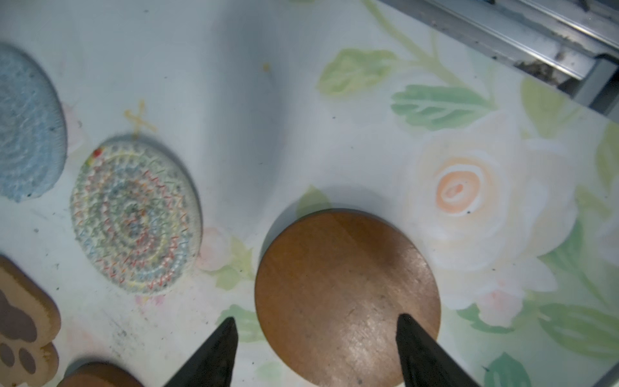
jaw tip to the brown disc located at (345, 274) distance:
37 mm
